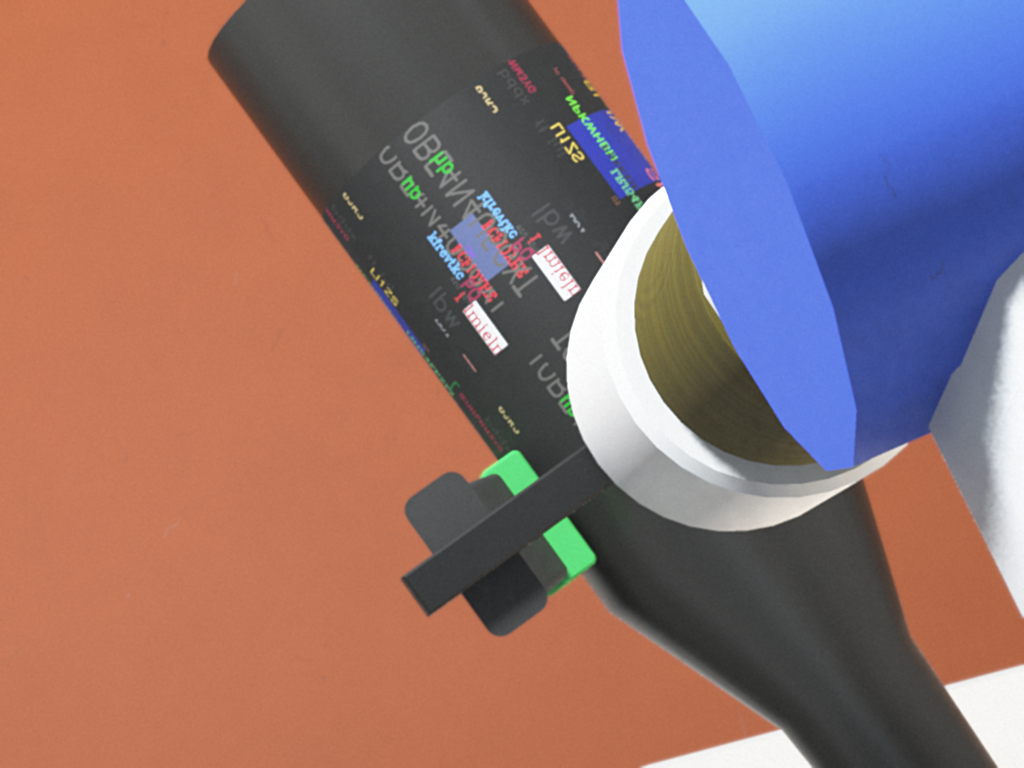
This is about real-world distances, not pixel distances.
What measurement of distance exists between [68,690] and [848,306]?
1322 millimetres

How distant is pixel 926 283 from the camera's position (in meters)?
0.287

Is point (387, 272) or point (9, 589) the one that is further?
point (9, 589)

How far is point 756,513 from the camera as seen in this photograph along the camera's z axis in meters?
0.465

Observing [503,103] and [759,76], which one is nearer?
[759,76]

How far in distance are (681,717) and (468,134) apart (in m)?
1.049

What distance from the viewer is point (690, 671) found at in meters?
1.570

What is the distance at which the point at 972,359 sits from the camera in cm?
29.3

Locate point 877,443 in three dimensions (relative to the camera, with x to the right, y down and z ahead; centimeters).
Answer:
(3.9, 0.6, 30.3)

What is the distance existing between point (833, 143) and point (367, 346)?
52.84 inches

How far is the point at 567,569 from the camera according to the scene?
0.536m

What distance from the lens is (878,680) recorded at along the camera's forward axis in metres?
0.549

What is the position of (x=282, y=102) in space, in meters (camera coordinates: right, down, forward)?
(-0.045, -0.055, 0.557)

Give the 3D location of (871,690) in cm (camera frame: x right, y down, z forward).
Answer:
(7.0, 5.9, 54.9)

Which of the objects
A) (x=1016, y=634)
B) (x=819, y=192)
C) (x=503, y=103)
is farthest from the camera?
(x=1016, y=634)

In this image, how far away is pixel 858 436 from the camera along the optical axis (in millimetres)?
299

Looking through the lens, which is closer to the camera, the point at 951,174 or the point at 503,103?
the point at 951,174

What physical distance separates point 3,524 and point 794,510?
3.848 ft

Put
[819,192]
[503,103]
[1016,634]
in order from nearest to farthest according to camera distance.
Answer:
1. [819,192]
2. [503,103]
3. [1016,634]

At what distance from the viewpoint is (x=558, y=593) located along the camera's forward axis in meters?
1.582

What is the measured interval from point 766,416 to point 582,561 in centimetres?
13.9

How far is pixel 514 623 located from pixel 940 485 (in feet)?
3.720

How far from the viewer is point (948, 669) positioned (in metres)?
1.571
